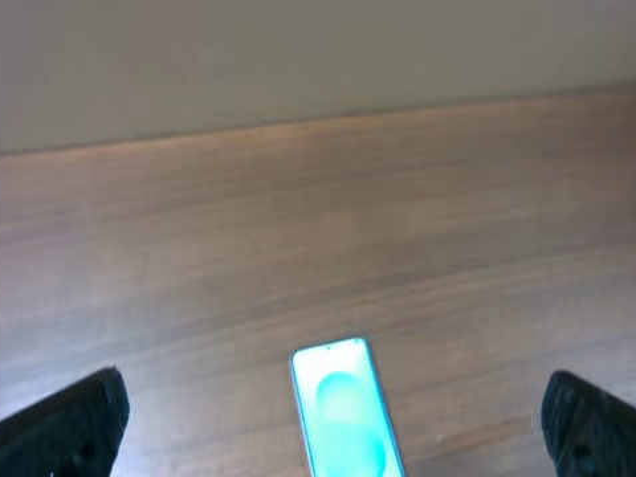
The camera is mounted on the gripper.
Question: how far away is the spot at pixel column 78, row 80 from the camera in this shot
Use cm.
Answer: It's roughly 42.9 centimetres from the lens.

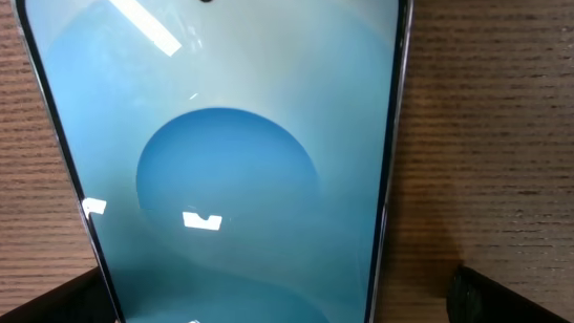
Question: how far away is the spot at pixel column 326, row 115 from the camera in this shot
Use cm.
Answer: It's roughly 7.2 centimetres from the lens.

